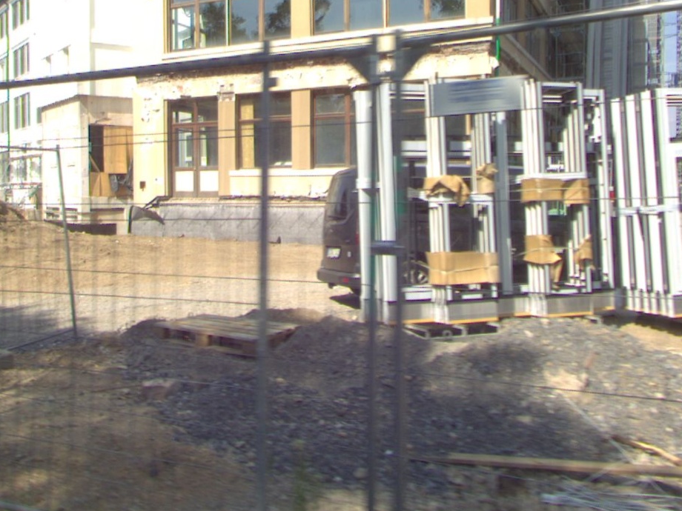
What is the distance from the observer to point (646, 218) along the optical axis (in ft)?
26.7

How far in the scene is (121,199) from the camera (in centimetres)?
3846

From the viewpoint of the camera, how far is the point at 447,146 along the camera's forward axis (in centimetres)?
714

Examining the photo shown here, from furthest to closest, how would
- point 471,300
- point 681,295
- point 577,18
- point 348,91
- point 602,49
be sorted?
1. point 602,49
2. point 348,91
3. point 681,295
4. point 471,300
5. point 577,18

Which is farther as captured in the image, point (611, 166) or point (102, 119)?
point (102, 119)

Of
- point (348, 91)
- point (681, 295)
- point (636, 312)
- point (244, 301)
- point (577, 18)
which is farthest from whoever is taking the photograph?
point (348, 91)

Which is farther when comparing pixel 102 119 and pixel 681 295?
pixel 102 119

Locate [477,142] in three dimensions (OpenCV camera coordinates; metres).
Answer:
(1.34, -1.09, 7.39)

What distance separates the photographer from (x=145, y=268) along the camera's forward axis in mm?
13933

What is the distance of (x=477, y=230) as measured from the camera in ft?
24.6

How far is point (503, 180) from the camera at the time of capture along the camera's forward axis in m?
7.66

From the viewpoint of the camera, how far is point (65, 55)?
3806cm

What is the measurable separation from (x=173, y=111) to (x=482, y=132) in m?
21.0

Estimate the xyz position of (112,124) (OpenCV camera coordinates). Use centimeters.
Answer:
(-1236, -677, 3781)

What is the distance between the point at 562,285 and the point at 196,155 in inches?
787

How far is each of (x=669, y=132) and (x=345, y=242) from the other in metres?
3.80

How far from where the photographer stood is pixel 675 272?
7.95 meters

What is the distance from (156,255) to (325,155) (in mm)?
11438

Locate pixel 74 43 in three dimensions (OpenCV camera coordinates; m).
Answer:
(-14.02, -10.73, 36.31)

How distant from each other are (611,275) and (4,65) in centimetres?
6548

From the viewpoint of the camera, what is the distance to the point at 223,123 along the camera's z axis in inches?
997

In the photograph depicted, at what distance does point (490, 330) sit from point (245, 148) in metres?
18.6

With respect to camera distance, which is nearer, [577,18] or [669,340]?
[577,18]
